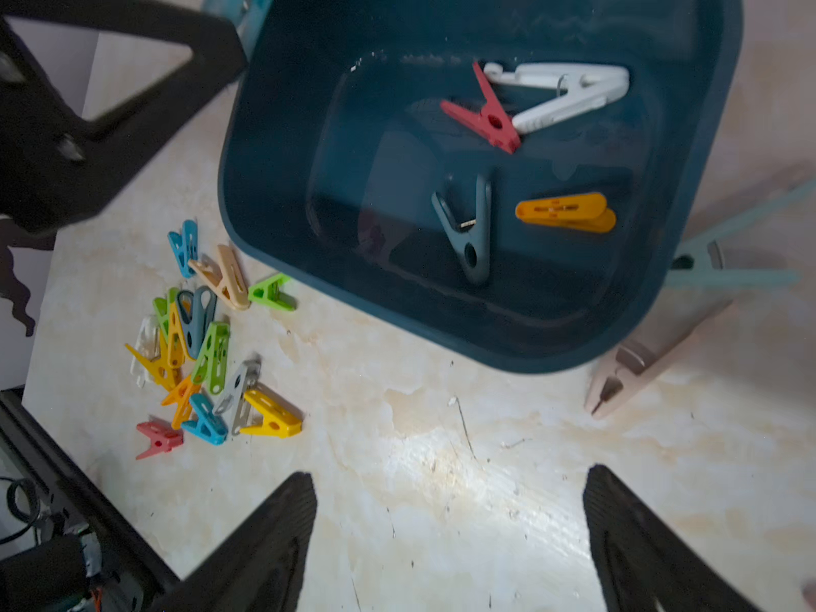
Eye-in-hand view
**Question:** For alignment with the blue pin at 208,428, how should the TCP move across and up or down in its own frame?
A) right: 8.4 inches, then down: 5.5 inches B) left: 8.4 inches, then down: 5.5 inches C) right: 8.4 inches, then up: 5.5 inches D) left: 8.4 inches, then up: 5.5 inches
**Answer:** B

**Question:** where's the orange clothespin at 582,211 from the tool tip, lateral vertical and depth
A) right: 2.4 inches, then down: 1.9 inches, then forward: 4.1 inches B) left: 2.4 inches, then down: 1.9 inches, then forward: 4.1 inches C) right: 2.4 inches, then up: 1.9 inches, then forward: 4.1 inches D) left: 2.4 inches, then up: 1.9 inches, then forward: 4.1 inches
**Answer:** C

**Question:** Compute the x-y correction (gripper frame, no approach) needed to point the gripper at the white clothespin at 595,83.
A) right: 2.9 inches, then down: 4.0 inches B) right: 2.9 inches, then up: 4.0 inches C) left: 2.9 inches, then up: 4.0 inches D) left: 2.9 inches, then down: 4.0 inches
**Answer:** B

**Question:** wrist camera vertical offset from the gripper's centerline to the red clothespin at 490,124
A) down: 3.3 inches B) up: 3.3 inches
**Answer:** B

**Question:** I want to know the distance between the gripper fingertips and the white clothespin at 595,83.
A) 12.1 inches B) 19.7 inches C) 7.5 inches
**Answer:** C

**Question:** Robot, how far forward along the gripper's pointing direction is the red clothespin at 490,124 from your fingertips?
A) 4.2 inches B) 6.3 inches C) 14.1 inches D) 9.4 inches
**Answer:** B

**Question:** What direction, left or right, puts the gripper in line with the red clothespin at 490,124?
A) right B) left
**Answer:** A

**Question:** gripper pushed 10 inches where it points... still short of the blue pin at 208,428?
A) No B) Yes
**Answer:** A

